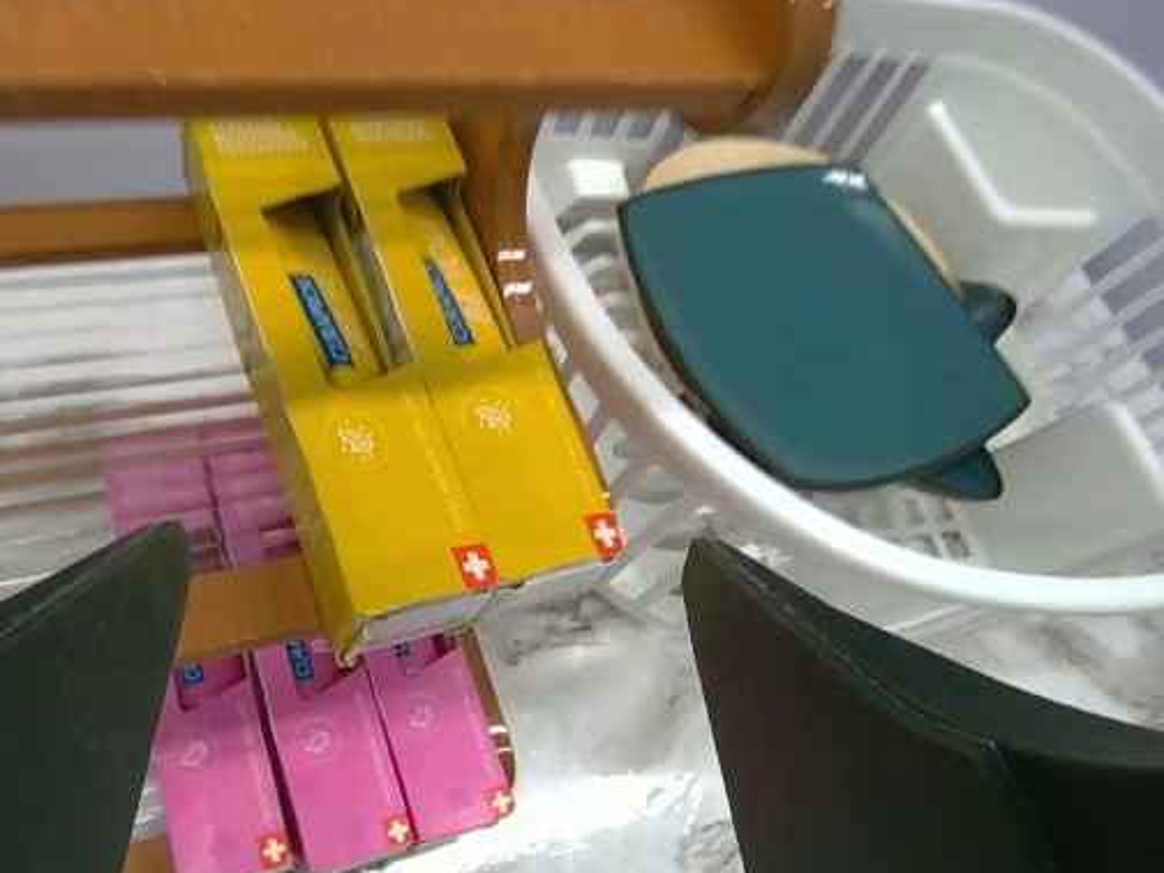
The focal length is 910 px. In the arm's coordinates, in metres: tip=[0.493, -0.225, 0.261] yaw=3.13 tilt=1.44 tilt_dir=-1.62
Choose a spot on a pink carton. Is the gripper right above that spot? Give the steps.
Pink carton: pixel (347, 800)
Going straight down, the gripper lands at: (302, 787)
Offset right in the picture ≈ 0.016 m
Offset up in the picture ≈ -0.003 m
Picture right, in the arm's axes = (cos(yaw), sin(yaw)) = (cos(3.13), sin(3.13)) = (-1.000, 0.012)
Picture up, in the arm's axes = (-sin(yaw), cos(yaw)) = (-0.012, -1.000)
Move = offset right · picture right + offset up · picture up = 0.016 · (-1.000, 0.012) + (-0.003) · (-0.012, -1.000) = (-0.016, 0.003) m
Target = tip + move = (0.493, -0.225) + (-0.016, 0.003) = (0.477, -0.222) m
Distance to move = √((-0.016)² + 0.003²) = 0.016 m
Lined up (within 0.02 m)? 0.016 < 0.02, so yes
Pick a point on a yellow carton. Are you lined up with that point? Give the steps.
Yellow carton: pixel (398, 553)
Going straight down, the gripper lands at: (302, 787)
Offset right in the picture ≈ 0.004 m
Offset up in the picture ≈ 0.023 m
Picture right, in the arm's axes = (cos(yaw), sin(yaw)) = (cos(3.13), sin(3.13)) = (-1.000, 0.012)
Picture up, in the arm's axes = (-sin(yaw), cos(yaw)) = (-0.012, -1.000)
Move = offset right · picture right + offset up · picture up = 0.004 · (-1.000, 0.012) + 0.023 · (-0.012, -1.000) = (-0.004, -0.023) m
Target = tip + move = (0.493, -0.225) + (-0.004, -0.023) = (0.489, -0.248) m
Distance to move = √((-0.004)² + (-0.023)²) = 0.023 m
Lined up (within 0.02 m)? 0.023 ≥ 0.02, so no
